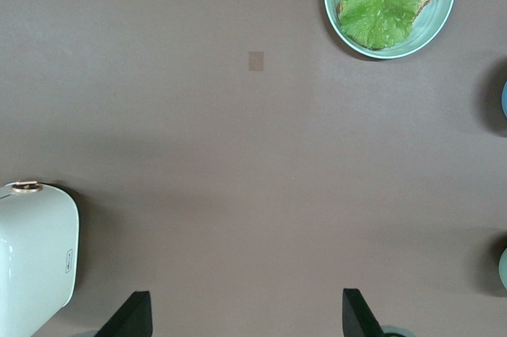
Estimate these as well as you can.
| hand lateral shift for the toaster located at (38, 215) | left: 32.3 centimeters |
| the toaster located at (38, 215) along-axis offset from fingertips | 29.8 centimeters |
